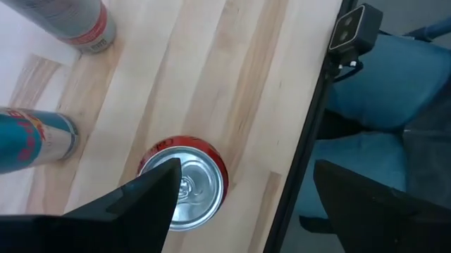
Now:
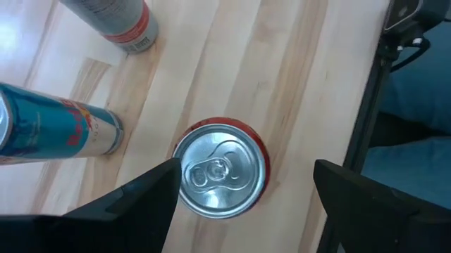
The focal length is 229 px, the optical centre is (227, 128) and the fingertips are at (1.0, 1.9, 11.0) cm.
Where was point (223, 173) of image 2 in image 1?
[186, 190]
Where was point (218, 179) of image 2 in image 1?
[182, 196]
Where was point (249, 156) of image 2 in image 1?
[209, 173]
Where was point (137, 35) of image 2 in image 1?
[93, 38]
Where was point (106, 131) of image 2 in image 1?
[60, 139]
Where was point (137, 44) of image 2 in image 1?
[92, 46]
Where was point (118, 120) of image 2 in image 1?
[72, 125]
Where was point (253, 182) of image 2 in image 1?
[213, 196]
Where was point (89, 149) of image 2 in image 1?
[41, 159]
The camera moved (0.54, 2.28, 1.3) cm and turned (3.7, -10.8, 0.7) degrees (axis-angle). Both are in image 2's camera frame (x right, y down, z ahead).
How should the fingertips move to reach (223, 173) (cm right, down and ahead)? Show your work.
Same point in image 1: (186, 190)
Lens distortion: small
Without the rotation = (186, 190) rotated by (-3.7, 10.8, -0.7) degrees = (230, 205)
Parallax in y = 205 - 173 = 32 px
Pixels from centre = 205 - 128 = 77 px
Depth = (focal length * move down - pixels from centre * move ahead) / parallax = (229 * 2.28 - 77 * 1.3) / 32 = (522.12 - 100.1) / 32 = 422.02 / 32 = 13.2 cm
Right of the camera = (x - centre x) * depth / focal length = (223 - 227) * 13.2 / 229 = -0.2 cm
Down from the camera = (y - centre y) * depth / focal length = (173 - 128) * 13.2 / 229 = 2.6 cm
From the fingertips = (right, down, depth) - fingertips = (-0.2, 2.6, 13.2) - (1.0, 1.9, 11.0) = (-1.2, 0.7, 2.2) cm
If I closed now, would that point be between the fingertips? no
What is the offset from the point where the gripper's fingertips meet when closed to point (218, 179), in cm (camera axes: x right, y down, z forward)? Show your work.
Same point in image 1: (182, 196)
Lens distortion: small
Without the rotation = (182, 196) rotated by (-3.7, 10.8, -0.7) degrees = (226, 211)
Parallax in y = 211 - 179 = 32 px
Pixels from centre = 211 - 128 = 83 px
Depth = (focal length * move down - pixels from centre * move ahead) / parallax = (229 * 2.28 - 83 * 1.3) / 32 = (522.12 - 107.9) / 32 = 414.22 / 32 = 12.9 cm
Right of the camera = (x - centre x) * depth / focal length = (218 - 227) * 12.9 / 229 = -0.5 cm
Down from the camera = (y - centre y) * depth / focal length = (179 - 128) * 12.9 / 229 = 2.9 cm
From the fingertips = (right, down, depth) - fingertips = (-0.5, 2.9, 12.9) - (1.0, 1.9, 11.0) = (-1.5, 1.0, 1.9) cm
If I closed now, would that point be between the fingertips? maybe
